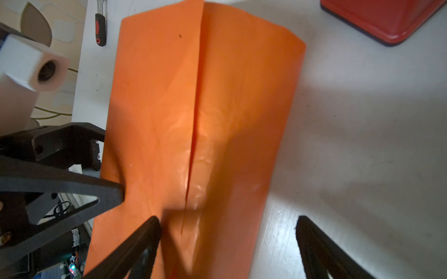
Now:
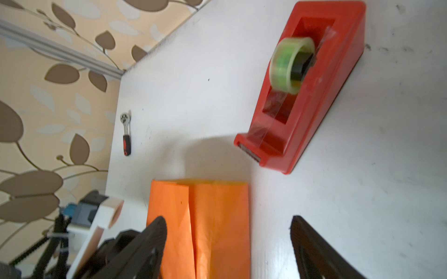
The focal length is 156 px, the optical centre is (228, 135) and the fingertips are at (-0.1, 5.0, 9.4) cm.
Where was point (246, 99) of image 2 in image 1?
out of view
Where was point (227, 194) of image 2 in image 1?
[276, 42]
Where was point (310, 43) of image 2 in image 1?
out of view
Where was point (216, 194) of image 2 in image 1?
[256, 35]
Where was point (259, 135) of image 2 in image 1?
out of view
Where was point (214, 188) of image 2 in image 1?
[253, 24]
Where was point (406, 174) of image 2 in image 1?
out of view
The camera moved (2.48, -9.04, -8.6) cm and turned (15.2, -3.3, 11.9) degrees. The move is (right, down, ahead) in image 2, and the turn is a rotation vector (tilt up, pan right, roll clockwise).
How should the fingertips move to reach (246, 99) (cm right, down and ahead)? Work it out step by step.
Match in image 1: out of view, so can't triangulate
Depth by eye ≈ 24.8 cm
Right of the camera ≈ 2.9 cm
Down from the camera ≈ -5.4 cm
From the fingertips = (right, down, depth) - fingertips = (2.9, -5.4, 24.8) - (-0.1, 5.0, 9.4) = (3.0, -10.4, 15.4) cm
Between the fingers? no
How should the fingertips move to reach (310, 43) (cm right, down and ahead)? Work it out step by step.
Match in image 1: out of view, so can't triangulate
Depth by eye ≈ 13.5 cm
Right of the camera ≈ 7.1 cm
Down from the camera ≈ -7.5 cm
From the fingertips = (right, down, depth) - fingertips = (7.1, -7.5, 13.5) - (-0.1, 5.0, 9.4) = (7.2, -12.5, 4.1) cm
Between the fingers? no
